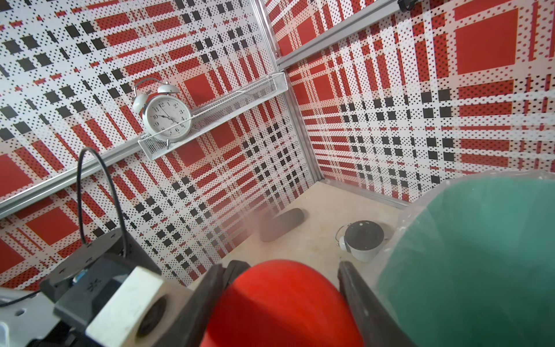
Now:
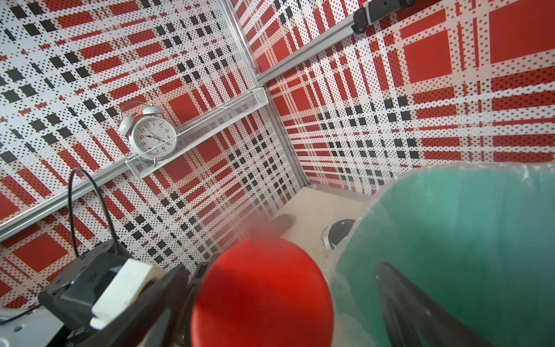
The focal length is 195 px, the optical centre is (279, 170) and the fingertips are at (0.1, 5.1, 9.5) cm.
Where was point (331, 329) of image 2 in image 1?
out of view
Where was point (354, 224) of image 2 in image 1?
[396, 234]
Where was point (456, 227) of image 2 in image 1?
[519, 247]
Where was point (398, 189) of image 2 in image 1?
[449, 196]
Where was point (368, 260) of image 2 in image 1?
[410, 278]
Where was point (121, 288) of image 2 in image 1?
[123, 307]
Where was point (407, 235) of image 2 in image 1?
[454, 251]
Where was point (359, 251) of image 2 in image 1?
[404, 266]
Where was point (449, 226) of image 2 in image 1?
[507, 246]
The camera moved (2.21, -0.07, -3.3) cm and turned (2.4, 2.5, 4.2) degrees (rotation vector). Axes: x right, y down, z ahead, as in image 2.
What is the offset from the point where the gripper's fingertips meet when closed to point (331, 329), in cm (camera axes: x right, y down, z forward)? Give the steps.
Match in image 1: out of view, so can't triangulate
Estimated depth ≈ 9.4 cm
Right of the camera ≈ 2.5 cm
Down from the camera ≈ 7.1 cm
Offset = (right, down, depth) − fingertips = (2.5, 7.1, 9.4) − (0.1, 5.1, 9.5) = (2.4, 2.0, -0.1) cm
Between the fingers? maybe
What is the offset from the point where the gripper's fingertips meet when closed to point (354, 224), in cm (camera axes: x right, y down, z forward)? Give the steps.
Match in image 1: (396, 234)
Lens distortion: small
Corrected for the turn = (396, 234) rotated by (-2.4, -2.5, -4.2) degrees = (391, 233)
Shift in x = 391 − 354 = 37 px
Pixels from centre = 391 − 279 = 112 px
Depth = (focal length × move right − pixels from centre × move ahead) ÷ shift = (195 × 2.21 − 112 × (-3.3)) ÷ 37 = (430.95 − (-369.6)) ÷ 37 = 800.55 ÷ 37 = 21.6 cm
Right of the camera ≈ 8.4 cm
Down from the camera ≈ 5.5 cm
Offset = (right, down, depth) − fingertips = (8.4, 5.5, 21.6) − (0.1, 5.1, 9.5) = (8.3, 0.4, 12.1) cm
Between the fingers? no
